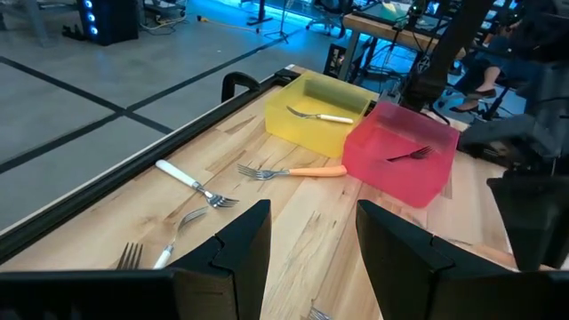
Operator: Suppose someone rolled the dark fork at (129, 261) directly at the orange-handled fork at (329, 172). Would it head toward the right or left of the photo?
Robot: right
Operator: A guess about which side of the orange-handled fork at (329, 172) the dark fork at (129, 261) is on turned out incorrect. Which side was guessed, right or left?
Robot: right
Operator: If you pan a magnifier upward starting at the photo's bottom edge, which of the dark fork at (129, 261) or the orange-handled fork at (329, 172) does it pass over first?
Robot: the dark fork
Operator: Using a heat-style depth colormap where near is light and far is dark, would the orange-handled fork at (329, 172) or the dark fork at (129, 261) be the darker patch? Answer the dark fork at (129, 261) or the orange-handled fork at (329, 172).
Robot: the orange-handled fork
